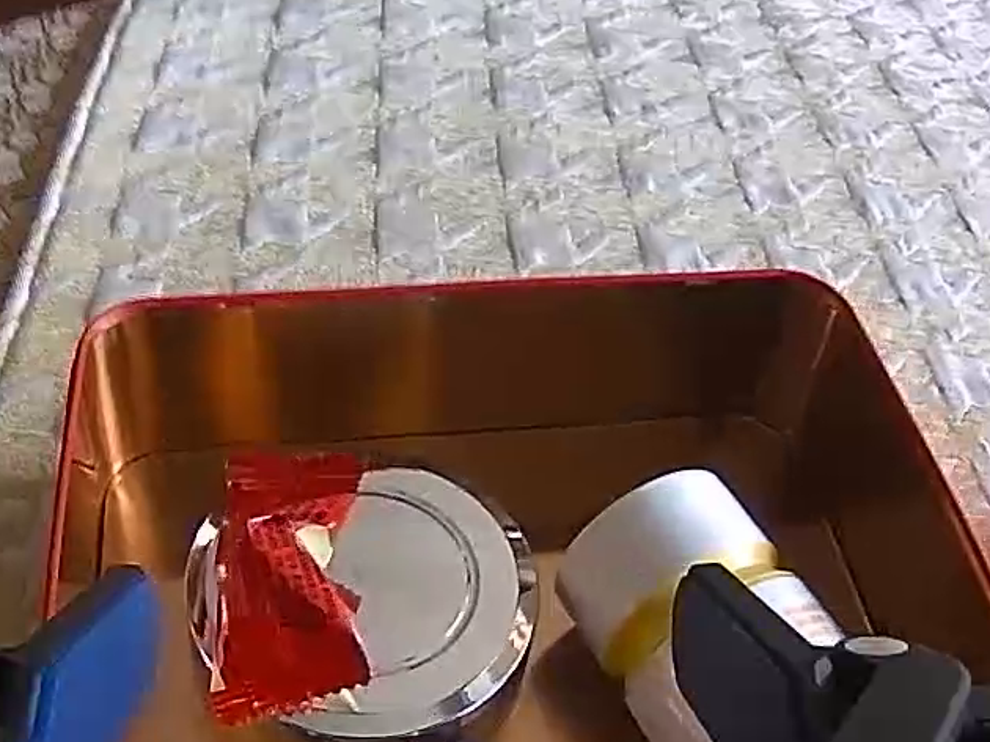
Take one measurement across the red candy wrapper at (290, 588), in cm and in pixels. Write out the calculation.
Physical size ≈ 2.6 cm
Edge pixels: (216, 588), (346, 588)
Apparent size = 346 - 216 = 130 px
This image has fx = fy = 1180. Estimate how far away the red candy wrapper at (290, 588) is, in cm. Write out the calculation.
Distance from the camera = focal length · physical size / apparent size = 1180 · 2.6 / 130 = 23.6 cm
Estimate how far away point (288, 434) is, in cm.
29.8
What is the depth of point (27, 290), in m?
0.357
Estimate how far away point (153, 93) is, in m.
0.439
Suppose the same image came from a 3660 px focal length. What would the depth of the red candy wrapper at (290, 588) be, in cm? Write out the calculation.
Distance from the camera = focal length · physical size / apparent size = 3660 · 2.6 / 130 = 73.2 cm
